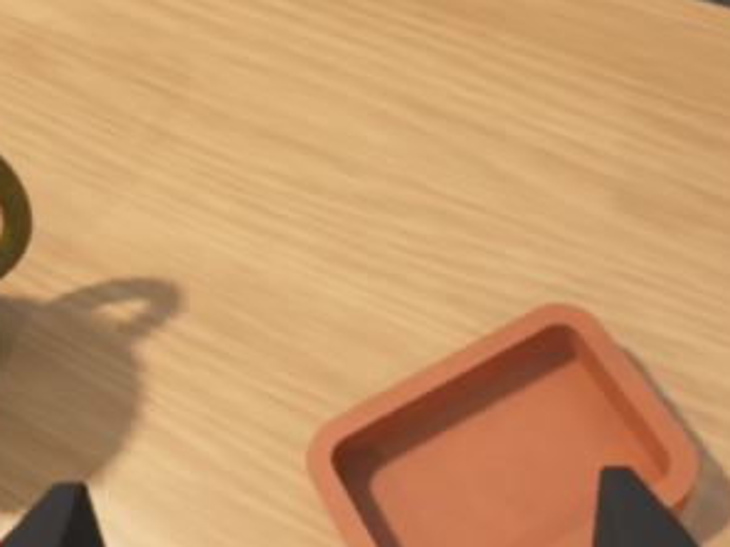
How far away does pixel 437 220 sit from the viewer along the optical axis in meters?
0.375

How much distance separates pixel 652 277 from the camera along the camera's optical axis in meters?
0.350

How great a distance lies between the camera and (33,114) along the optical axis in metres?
0.430

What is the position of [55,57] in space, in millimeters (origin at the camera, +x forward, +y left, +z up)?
(446, 129, 90)

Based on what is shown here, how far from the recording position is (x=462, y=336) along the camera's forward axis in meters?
0.348

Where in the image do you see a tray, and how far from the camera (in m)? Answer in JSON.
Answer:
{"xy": [492, 474], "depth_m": 0.318}

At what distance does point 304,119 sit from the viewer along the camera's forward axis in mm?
409

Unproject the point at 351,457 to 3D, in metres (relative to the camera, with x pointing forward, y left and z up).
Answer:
(0.326, 0.004, -0.058)

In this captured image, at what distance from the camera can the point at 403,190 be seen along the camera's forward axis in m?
0.384

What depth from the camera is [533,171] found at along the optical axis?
380mm

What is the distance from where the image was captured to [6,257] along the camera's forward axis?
35.3 centimetres
